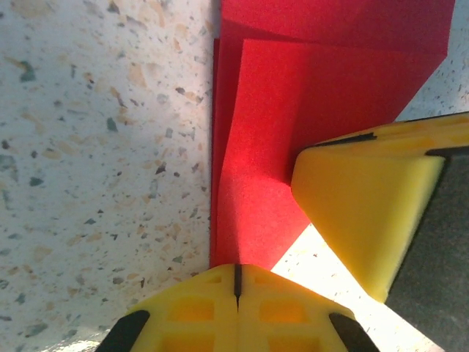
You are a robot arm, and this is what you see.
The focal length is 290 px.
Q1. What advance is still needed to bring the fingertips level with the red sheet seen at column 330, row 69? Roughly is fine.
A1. 2 cm

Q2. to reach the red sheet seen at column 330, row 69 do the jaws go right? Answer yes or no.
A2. yes

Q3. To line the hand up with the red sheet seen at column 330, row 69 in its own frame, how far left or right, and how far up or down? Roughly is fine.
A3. right 3 cm, up 6 cm

